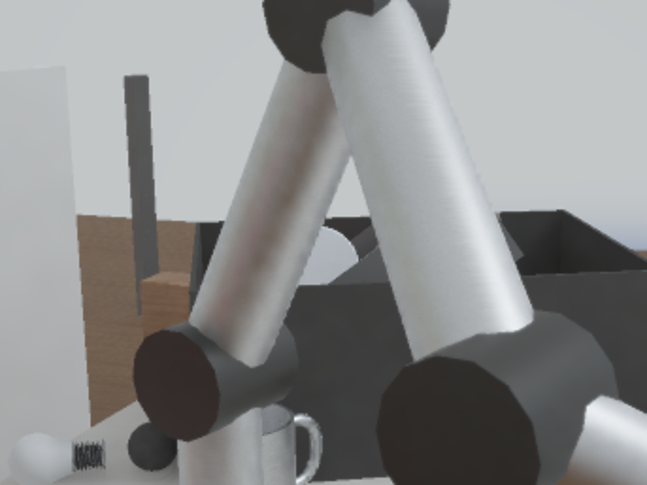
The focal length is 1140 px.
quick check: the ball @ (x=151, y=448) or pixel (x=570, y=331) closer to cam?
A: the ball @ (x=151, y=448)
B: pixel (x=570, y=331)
B
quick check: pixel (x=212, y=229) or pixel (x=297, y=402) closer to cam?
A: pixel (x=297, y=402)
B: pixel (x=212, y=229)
A
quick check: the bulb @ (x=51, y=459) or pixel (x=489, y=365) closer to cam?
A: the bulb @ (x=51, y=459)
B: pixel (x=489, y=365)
B
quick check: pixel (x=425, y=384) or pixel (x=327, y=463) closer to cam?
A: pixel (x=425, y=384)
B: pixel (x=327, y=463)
A
